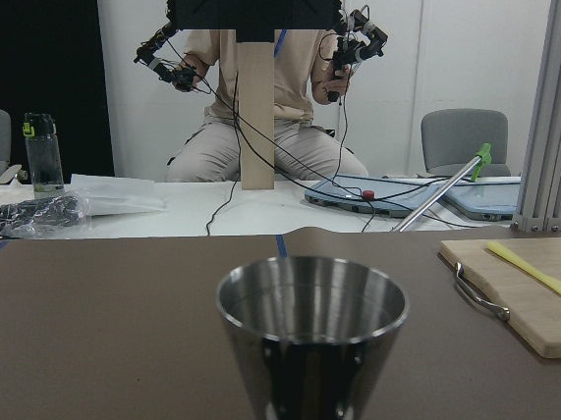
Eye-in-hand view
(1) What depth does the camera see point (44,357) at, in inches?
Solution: 16.0 in.
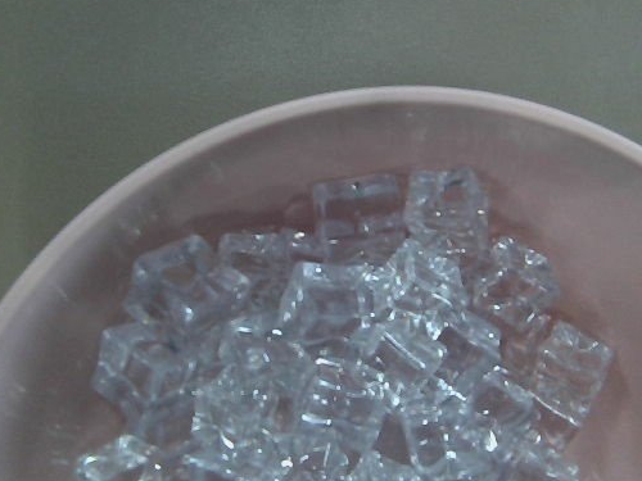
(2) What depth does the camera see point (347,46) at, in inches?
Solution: 8.8 in.
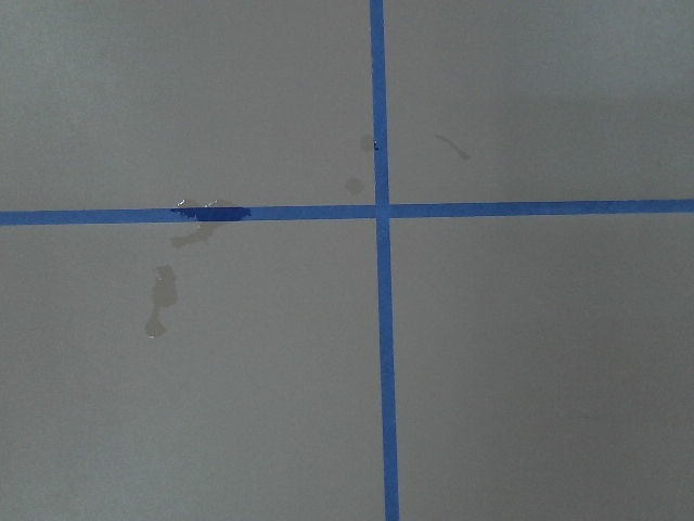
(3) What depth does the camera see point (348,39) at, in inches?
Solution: 14.5 in.
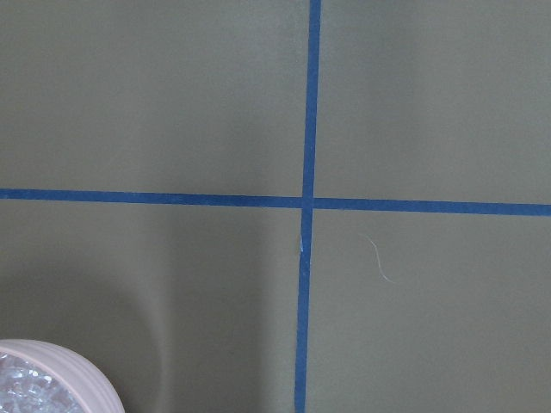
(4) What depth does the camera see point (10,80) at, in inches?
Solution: 15.2 in.
